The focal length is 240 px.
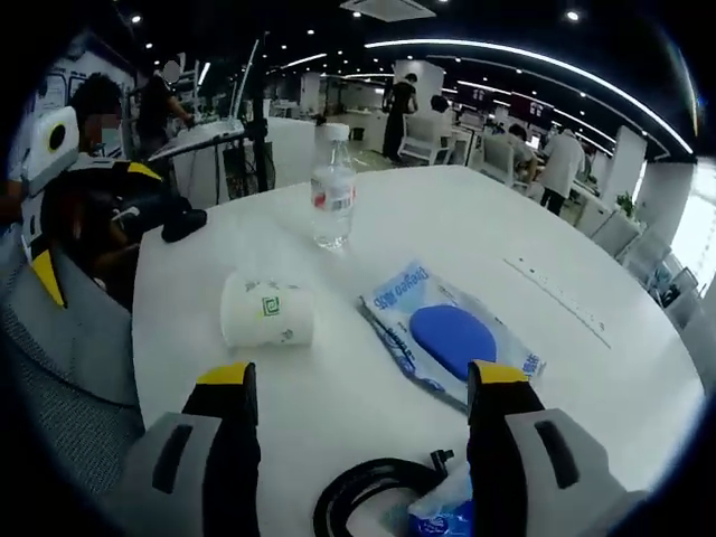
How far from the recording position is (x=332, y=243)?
35.4 centimetres

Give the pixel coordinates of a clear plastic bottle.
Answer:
(333, 190)

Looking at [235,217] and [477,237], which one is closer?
[235,217]

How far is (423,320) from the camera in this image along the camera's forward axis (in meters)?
0.25

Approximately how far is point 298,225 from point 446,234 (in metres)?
0.27

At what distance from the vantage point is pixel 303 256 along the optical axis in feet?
1.10

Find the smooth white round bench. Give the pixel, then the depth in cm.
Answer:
[369, 213], 46.0 cm

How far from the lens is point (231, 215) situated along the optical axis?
409 mm

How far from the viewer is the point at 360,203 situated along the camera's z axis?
0.49 m

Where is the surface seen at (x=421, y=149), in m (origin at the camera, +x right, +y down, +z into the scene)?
(0.746, -1.435, 2.652)

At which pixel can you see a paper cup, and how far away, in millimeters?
(266,312), 186 millimeters

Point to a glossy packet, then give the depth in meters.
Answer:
(448, 337), 0.233 meters

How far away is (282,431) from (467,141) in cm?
388.6

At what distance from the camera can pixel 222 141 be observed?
0.45 metres

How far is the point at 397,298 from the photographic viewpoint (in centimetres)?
27.5

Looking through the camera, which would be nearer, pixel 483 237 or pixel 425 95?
pixel 483 237

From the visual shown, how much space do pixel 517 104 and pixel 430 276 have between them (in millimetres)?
3201

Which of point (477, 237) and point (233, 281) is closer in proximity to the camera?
point (233, 281)

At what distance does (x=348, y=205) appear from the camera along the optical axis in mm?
317

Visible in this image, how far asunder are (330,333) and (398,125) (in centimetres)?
356.1

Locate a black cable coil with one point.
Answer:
(365, 496)

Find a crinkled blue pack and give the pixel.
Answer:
(448, 515)

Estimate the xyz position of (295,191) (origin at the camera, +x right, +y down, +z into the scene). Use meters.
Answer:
(-0.150, -0.165, 0.510)
